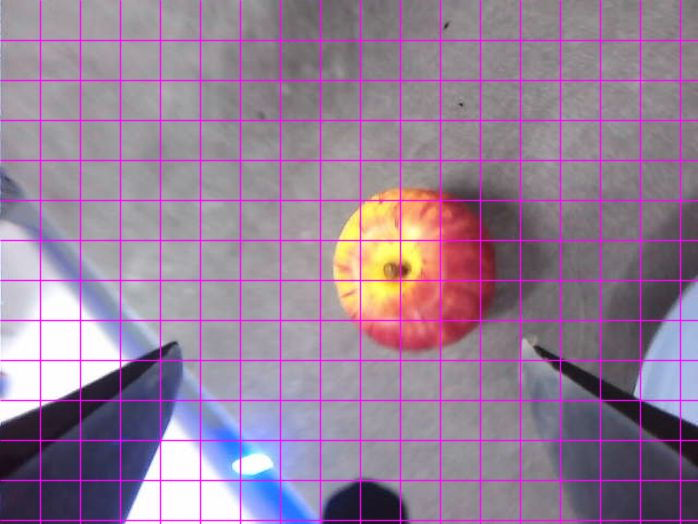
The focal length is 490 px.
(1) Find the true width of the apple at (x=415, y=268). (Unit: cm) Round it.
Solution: Approx. 7 centimetres.
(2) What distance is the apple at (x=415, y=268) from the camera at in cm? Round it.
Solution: Approx. 20 centimetres.
